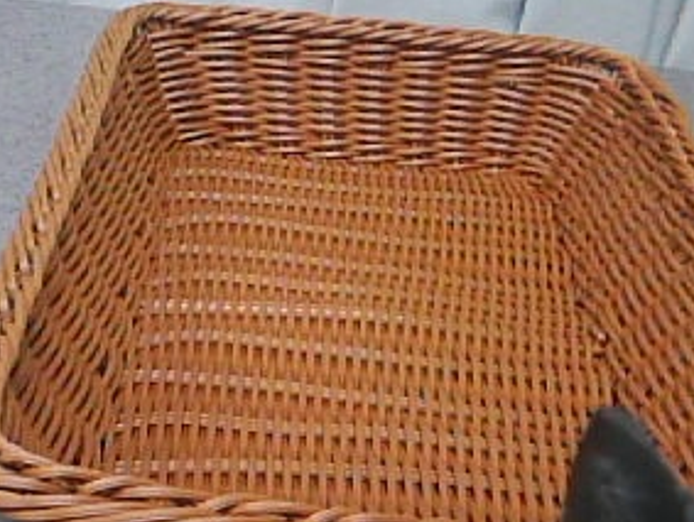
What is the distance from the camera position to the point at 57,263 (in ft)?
1.166

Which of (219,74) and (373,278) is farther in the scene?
(219,74)

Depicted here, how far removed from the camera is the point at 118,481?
0.867 ft

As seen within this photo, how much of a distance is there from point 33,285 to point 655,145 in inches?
10.37

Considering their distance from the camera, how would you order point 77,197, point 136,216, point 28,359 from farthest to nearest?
point 136,216
point 77,197
point 28,359

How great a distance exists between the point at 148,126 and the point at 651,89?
8.40 inches

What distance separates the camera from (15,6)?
2.312ft

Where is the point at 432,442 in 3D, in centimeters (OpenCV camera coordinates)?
(2.7, 5.8, 38.7)

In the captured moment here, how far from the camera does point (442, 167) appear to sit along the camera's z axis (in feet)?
1.843

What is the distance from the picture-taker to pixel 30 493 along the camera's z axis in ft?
0.853

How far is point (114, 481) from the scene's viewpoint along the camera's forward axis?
26.4 cm

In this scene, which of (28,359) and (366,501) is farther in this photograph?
(366,501)

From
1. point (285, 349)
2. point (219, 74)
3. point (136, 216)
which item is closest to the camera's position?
point (285, 349)

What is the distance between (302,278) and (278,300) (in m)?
0.020

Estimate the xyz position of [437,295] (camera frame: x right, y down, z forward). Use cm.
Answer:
(3.5, 1.3, 46.5)

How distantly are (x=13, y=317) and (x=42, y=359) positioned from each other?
17mm

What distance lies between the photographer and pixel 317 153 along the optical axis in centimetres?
55.6

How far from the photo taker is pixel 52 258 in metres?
0.354

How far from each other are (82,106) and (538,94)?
0.218 m

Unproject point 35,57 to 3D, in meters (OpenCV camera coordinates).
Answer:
(-0.168, -0.110, 0.638)

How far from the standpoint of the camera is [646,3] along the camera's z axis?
2.437 feet

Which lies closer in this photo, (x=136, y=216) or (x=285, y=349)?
(x=285, y=349)

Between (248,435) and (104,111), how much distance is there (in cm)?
14.3
